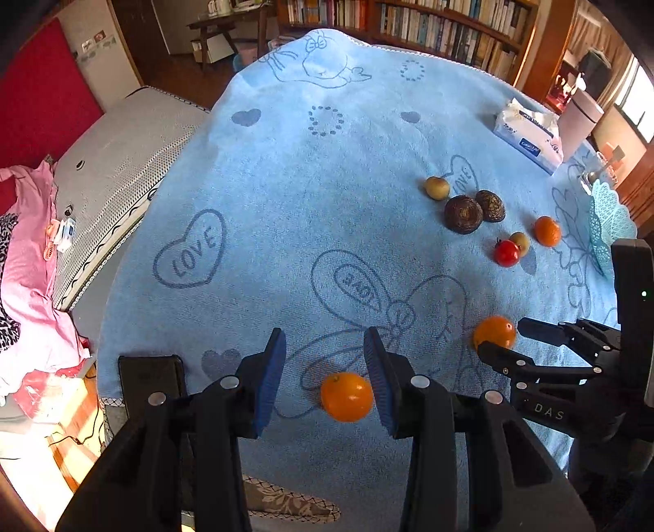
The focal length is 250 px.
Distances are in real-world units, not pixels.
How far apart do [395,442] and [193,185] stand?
0.977ft

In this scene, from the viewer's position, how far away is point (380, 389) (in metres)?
0.086

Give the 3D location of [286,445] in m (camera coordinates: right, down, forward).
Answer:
(-0.031, 0.143, 0.167)

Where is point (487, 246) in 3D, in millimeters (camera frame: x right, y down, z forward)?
(175, -25, 229)

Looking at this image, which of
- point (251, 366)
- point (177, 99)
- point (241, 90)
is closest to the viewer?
point (251, 366)

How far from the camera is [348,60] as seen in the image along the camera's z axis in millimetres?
341

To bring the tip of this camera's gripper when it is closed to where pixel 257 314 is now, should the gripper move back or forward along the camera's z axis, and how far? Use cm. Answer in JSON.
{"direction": "forward", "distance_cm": 7.3}

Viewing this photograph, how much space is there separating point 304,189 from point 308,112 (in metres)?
0.130

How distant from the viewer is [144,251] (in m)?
0.192

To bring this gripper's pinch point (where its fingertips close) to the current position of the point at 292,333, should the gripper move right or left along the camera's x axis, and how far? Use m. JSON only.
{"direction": "left", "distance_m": 0.027}

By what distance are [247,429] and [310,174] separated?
246mm

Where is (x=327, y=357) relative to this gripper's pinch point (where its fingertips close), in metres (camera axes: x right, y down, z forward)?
(0.003, 0.036, 0.064)

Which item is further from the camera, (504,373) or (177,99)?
(177,99)

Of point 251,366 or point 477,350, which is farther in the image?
point 477,350

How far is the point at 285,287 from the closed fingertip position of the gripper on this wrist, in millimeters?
93

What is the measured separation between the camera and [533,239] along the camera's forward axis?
0.231 metres

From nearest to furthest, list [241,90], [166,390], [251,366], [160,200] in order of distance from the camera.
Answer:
[251,366] < [166,390] < [160,200] < [241,90]

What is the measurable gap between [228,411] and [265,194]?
213 mm

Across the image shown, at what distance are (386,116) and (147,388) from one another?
1.393ft

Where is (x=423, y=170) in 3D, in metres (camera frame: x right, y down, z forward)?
(0.117, -0.117, 0.264)

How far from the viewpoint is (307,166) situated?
26.0 centimetres

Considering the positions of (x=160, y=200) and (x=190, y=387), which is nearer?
(x=190, y=387)

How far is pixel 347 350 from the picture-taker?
19.7 centimetres

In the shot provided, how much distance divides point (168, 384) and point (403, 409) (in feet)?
0.644

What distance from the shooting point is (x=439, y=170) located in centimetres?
26.4

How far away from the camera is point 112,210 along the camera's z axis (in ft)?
2.289

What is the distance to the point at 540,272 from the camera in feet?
0.709
